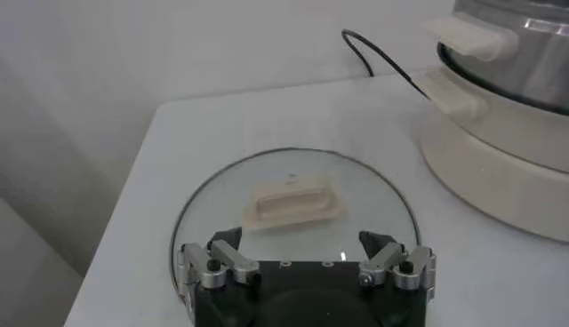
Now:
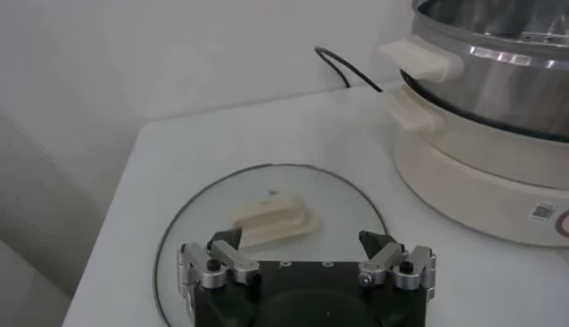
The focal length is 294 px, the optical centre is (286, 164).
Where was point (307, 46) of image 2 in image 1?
[332, 30]
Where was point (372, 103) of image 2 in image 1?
[400, 91]
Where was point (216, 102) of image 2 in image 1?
[236, 85]
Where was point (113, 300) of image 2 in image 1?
[128, 275]
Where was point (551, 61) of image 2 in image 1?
out of view
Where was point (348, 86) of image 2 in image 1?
[372, 75]
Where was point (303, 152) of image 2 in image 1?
[325, 138]
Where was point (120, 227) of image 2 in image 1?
[137, 203]
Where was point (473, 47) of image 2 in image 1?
[529, 20]
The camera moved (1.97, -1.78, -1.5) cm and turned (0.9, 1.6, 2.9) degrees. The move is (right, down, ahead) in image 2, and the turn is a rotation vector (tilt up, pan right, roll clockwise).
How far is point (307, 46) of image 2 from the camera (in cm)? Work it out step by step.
In image 1: (332, 30)
Lens distortion: small
Without the rotation = (332, 30) rotated by (-0.9, -1.6, -2.9) degrees = (317, 34)
Parallax in y = 34 − 46 = -12 px
Pixels from centre = 34 − 164 = -130 px
Depth = (focal length × move down − pixels from centre × move ahead) / parallax = (294 × (-1.78) − (-130) × (-1.5)) / (-12) = (-523.32 − 195) / (-12) = -718.32 / (-12) = 59.9 cm
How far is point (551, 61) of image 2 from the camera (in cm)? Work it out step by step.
In image 1: out of view, so can't triangulate
Depth ≈ 22.3 cm
